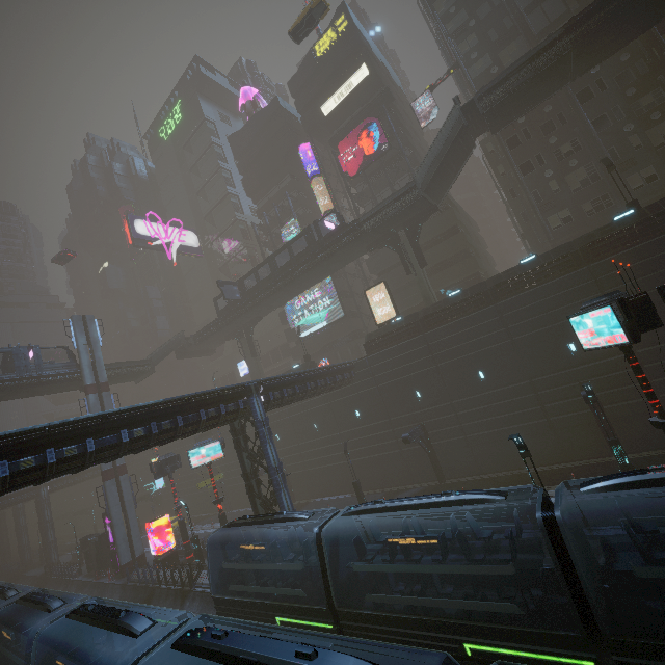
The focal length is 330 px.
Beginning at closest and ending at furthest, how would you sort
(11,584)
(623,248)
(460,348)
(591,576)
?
(591,576) < (623,248) < (460,348) < (11,584)

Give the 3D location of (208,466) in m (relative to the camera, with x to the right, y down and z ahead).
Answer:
(-9.86, 10.60, 26.41)

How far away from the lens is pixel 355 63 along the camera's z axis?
42.8 meters

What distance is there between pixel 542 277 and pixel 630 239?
5039mm

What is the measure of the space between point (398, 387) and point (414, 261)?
1190cm

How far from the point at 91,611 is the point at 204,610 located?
523 inches

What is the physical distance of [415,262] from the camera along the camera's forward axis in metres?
31.5

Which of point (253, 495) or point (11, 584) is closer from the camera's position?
point (253, 495)

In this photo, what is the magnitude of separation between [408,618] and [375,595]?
1.34m

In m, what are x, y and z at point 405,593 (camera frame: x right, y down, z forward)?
(2.87, 10.23, 13.02)

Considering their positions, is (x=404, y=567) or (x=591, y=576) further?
(x=404, y=567)

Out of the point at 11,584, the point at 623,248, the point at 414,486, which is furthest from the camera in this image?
the point at 11,584

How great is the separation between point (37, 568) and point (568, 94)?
9002 centimetres

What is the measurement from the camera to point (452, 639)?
9859mm

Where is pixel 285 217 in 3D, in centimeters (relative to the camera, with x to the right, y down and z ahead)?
(-745, -1809, 5238)

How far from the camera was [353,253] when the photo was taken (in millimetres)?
35938

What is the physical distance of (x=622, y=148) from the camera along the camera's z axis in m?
27.8

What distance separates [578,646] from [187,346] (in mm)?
49341

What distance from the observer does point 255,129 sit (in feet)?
176

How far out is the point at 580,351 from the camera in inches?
877

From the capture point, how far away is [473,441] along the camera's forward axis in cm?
2622

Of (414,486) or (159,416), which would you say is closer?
(159,416)

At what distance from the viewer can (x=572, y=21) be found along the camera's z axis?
2220 centimetres
